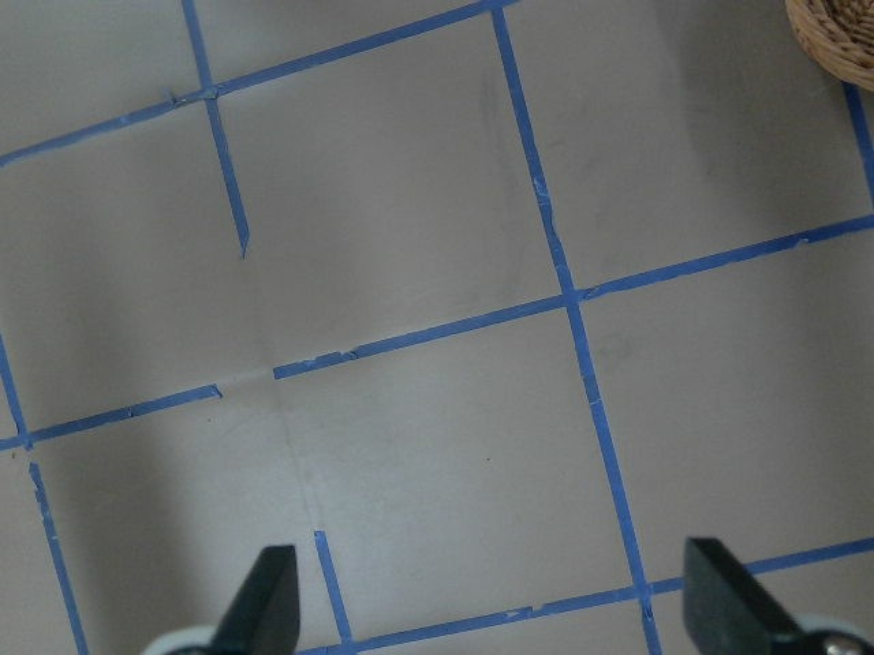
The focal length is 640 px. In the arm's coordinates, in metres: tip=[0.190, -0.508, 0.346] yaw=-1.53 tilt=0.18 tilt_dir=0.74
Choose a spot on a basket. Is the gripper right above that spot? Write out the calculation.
Basket: pixel (833, 27)
Spot straight below the gripper: (507, 408)
Offset right in the picture ≈ 0.215 m
Offset up in the picture ≈ 0.247 m
Picture right, in the arm's axes = (cos(yaw), sin(yaw)) = (cos(-1.53), sin(-1.53)) = (0.041, -0.999)
Picture up, in the arm's axes = (-sin(yaw), cos(yaw)) = (0.999, 0.041)
Move = offset right * picture right + offset up * picture up = 0.215 * (0.041, -0.999) + 0.247 * (0.999, 0.041) = (0.256, -0.205) m
Target = tip + move = (0.190, -0.508) + (0.256, -0.205) = (0.446, -0.713) m
Length of the move = sqrt(0.256^2 + (-0.205)^2) = 0.328 m
Lined up (within 0.02 m)? 0.328 >= 0.02, so no
